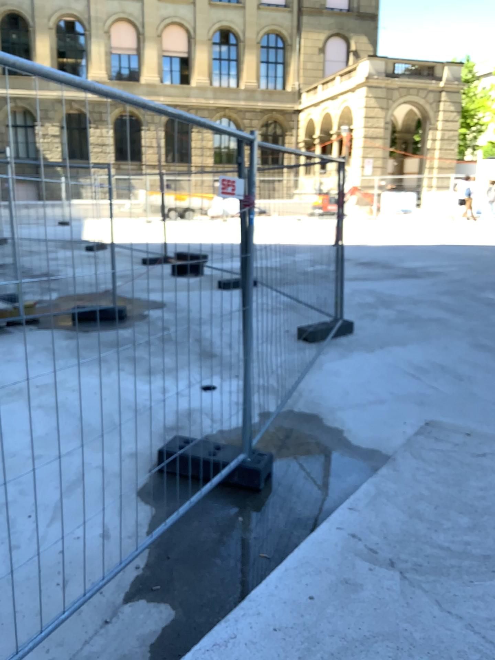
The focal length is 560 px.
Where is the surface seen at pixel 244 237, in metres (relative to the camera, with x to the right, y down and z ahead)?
(-0.02, -0.49, 2.98)

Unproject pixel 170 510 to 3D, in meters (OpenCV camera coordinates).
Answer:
(-0.43, 1.00, 3.04)

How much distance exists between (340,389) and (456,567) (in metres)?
2.44

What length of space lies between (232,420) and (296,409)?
1.94ft

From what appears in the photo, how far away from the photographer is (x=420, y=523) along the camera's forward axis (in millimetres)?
2697

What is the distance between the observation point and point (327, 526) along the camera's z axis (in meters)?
2.64

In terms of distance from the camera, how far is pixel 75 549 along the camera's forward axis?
2600mm

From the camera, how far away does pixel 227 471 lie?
10.6ft

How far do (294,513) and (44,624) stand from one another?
1323mm

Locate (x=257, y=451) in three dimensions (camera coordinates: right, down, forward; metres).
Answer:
(0.06, 0.79, 3.56)

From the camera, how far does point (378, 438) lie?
3840mm

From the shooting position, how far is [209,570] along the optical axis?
2.53 metres

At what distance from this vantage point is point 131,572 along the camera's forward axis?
253 centimetres

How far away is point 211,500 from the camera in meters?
3.08

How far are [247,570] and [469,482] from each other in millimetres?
1405

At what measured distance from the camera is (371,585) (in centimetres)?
223
